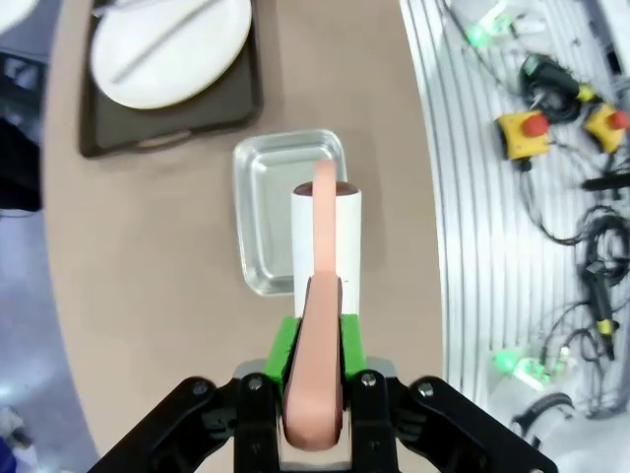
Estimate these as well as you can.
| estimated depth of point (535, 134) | 48.9 centimeters |
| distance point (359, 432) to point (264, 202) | 34.8 centimeters |
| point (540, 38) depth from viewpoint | 55.8 centimeters |
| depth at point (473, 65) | 57.5 centimeters |
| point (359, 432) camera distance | 8.5 centimeters |
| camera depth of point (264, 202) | 41.1 centimeters |
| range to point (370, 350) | 46.3 centimeters |
